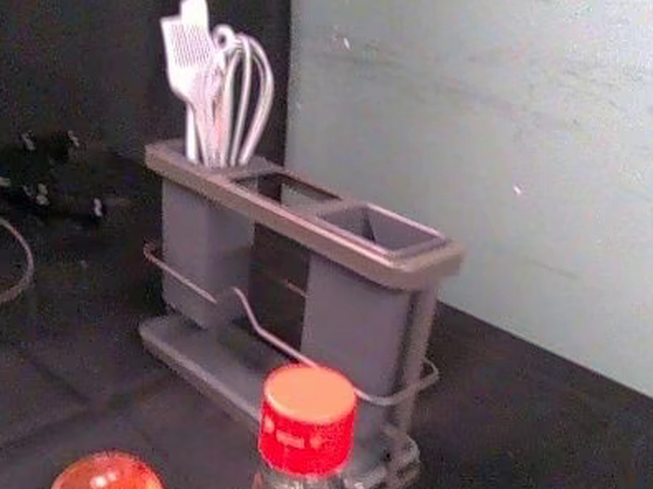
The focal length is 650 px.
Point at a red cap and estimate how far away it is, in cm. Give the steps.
Location: (309, 403)
Edges: (301, 475), (314, 367)
Span in the image = √((314 − 301)² + (475 − 367)²) = 109 px
Actual span ≈ 3.4 cm
Depth = focal length × actual span ÷ span in the image = 650 × 3.4 ÷ 109 = 20.3 cm
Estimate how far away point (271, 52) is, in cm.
102.7
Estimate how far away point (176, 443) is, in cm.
43.0
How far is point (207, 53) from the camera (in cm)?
42.8
